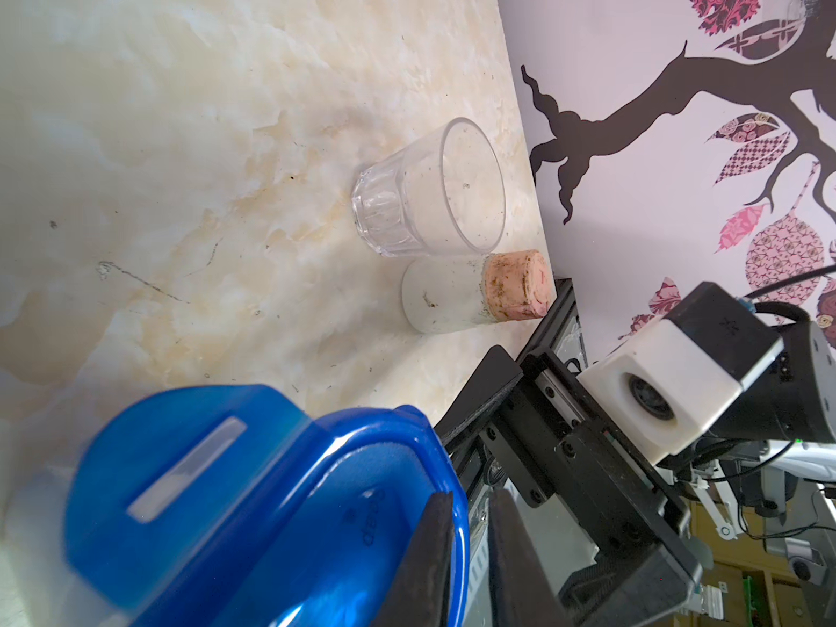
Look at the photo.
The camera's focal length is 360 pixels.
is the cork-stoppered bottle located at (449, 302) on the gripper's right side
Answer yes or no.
no
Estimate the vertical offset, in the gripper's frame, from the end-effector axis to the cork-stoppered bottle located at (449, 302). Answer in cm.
down: 3.5 cm
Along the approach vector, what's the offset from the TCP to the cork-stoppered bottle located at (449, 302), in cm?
19.1 cm
